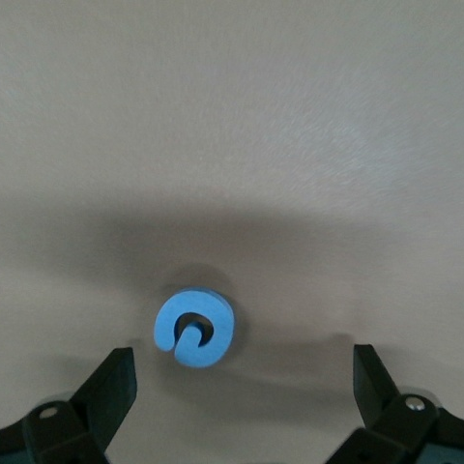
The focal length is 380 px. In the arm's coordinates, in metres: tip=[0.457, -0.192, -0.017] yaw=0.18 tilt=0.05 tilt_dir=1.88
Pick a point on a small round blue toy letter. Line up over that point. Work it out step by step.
Small round blue toy letter: pixel (197, 302)
Spot straight below the gripper: (245, 369)
Gap right in the picture ≈ -0.016 m
Gap up in the picture ≈ 0.034 m
Picture right, in the arm's axes = (cos(yaw), sin(yaw)) = (cos(0.18), sin(0.18)) = (0.984, 0.179)
Picture up, in the arm's axes = (-sin(yaw), cos(yaw)) = (-0.179, 0.984)
Move = gap right × picture right + gap up × picture up = -0.016 × (0.984, 0.179) + 0.034 × (-0.179, 0.984) = (-0.022, 0.031) m
Goal = tip + move = (0.457, -0.192) + (-0.022, 0.031) = (0.435, -0.161) m
Length of the move = √((-0.022)² + 0.031²) = 0.038 m
Lined up to begin with (within 0.02 m)? 0.038 ≥ 0.02, so no
